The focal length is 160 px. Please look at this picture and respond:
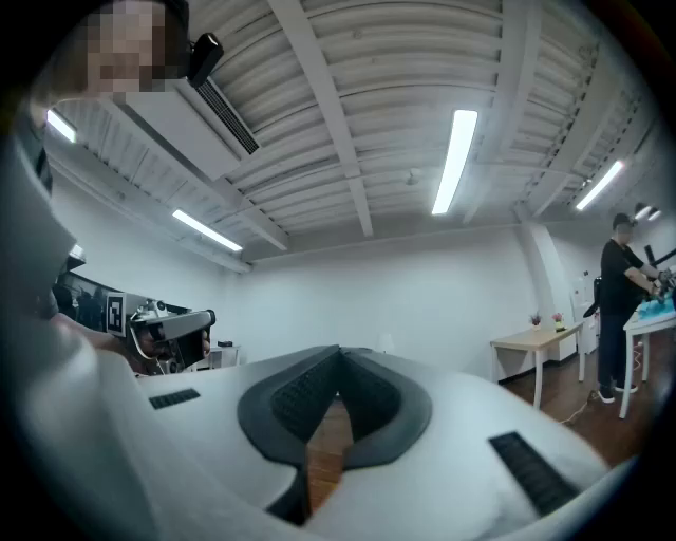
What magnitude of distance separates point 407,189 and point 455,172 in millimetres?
897

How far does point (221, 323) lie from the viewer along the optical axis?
9.516ft

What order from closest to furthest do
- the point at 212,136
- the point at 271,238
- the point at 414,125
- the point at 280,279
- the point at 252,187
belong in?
the point at 212,136
the point at 414,125
the point at 252,187
the point at 271,238
the point at 280,279

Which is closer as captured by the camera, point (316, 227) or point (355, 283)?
point (355, 283)

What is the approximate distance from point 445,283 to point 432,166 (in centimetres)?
149.5

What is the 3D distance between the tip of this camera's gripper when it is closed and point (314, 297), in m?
2.47

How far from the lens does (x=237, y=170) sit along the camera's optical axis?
1.52 meters

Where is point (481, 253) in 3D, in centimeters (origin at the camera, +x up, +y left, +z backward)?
(17.5, -207.1, -183.4)

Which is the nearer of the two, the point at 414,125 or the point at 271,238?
the point at 414,125

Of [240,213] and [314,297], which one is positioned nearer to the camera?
[240,213]

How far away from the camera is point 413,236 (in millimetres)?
2267

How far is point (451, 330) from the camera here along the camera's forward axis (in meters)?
1.71

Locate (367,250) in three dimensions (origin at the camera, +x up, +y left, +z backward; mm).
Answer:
(224, -465, -2457)

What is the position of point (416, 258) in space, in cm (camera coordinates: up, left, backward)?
(9.9, -114.5, -215.9)

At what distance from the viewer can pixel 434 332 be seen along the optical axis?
1.78 meters

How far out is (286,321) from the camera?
252.4 cm

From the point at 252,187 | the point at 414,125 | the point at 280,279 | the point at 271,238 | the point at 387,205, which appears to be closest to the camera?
the point at 414,125

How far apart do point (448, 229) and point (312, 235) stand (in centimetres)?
218.9

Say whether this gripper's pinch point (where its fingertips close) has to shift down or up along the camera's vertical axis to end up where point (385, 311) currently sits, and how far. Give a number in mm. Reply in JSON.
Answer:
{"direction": "down", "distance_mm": 577}

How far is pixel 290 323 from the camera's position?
8.169 feet

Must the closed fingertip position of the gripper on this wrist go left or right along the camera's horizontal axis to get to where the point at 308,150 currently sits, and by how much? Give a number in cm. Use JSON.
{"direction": "left", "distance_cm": 27.7}

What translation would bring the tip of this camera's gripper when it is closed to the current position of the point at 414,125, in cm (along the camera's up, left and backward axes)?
(134.0, -71.7, -99.0)

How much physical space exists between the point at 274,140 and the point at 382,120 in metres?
1.03

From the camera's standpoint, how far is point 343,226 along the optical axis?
2.61 meters

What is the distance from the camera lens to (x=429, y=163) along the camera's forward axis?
4.826 feet

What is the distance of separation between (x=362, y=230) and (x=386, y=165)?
1.07 meters

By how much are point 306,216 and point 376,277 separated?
4.632 feet
